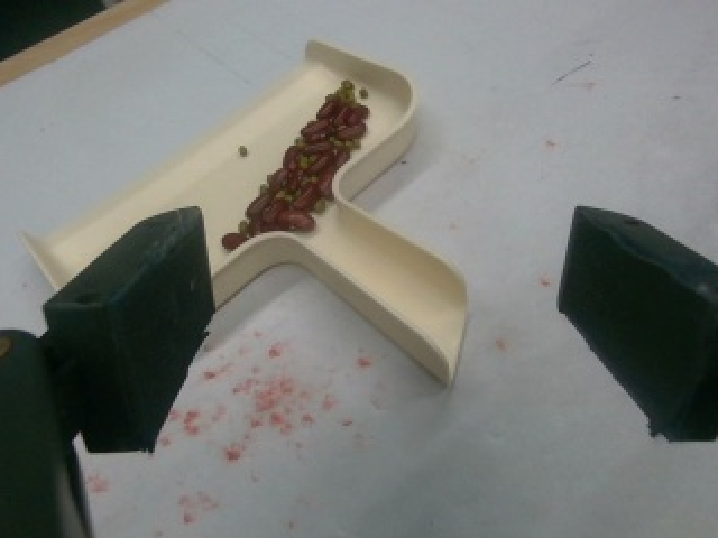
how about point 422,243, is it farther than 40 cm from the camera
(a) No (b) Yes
a
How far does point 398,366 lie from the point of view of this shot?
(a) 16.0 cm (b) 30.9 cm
a
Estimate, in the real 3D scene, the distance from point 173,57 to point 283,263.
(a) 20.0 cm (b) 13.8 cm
a
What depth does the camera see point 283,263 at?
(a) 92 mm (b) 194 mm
b
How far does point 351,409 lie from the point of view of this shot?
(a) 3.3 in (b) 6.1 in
b
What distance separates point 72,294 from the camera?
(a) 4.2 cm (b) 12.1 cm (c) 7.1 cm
c
